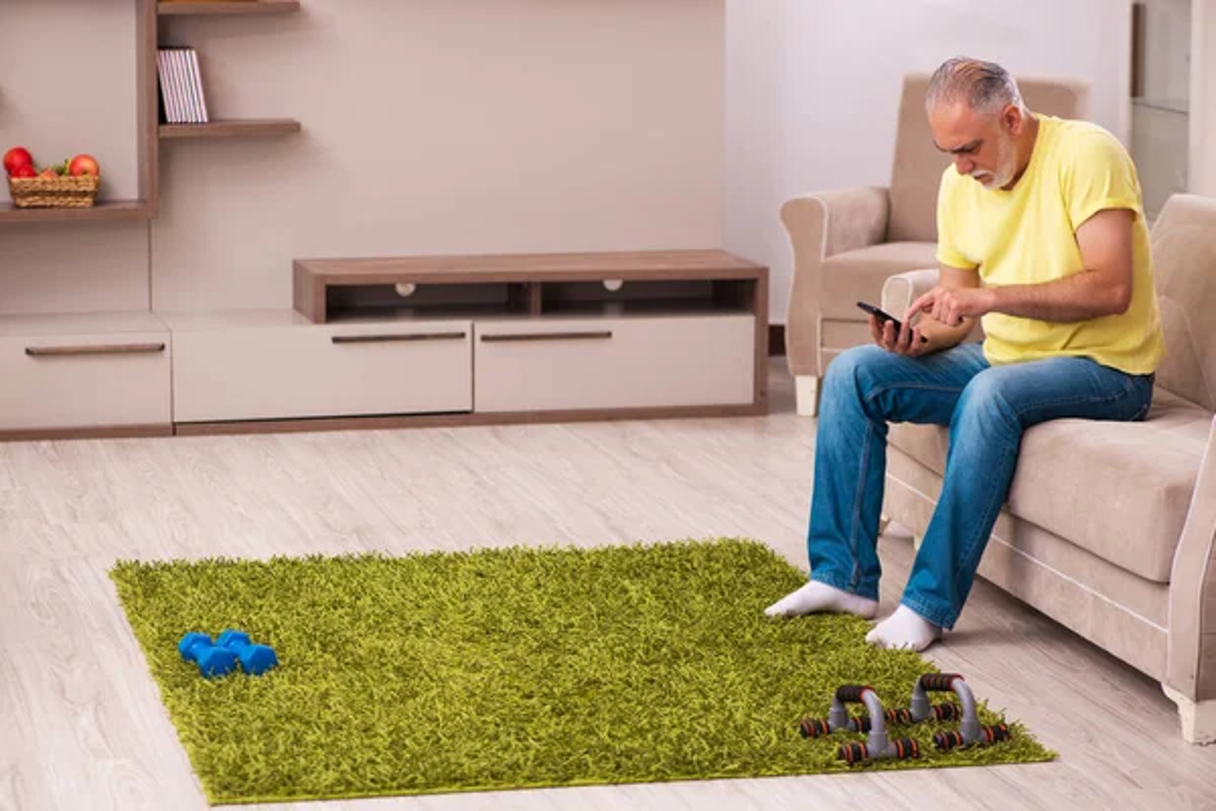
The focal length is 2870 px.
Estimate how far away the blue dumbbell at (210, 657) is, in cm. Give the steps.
Edges: (181, 638), (231, 672)
Real size ≈ 9.6 cm
Size in pixels = sqrt((231 - 181)^2 + (672 - 638)^2) = 60 px
Depth = focal length * real size / size in pixels = 2870 * 9.6 / 60 = 459.2 cm
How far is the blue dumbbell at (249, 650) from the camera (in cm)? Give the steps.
Edges: (225, 630), (269, 671)
Real size ≈ 9.6 cm
Size in pixels = sqrt((269 - 225)^2 + (671 - 630)^2) = 60 px
Depth = focal length * real size / size in pixels = 2870 * 9.6 / 60 = 459.2 cm
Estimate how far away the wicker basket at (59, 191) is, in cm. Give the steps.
Edges: (9, 193), (99, 191)
Real size ≈ 23.9 cm
Size in pixels = sqrt((99 - 9)^2 + (193 - 191)^2) = 90 px
Depth = focal length * real size / size in pixels = 2870 * 23.9 / 90 = 762.1 cm
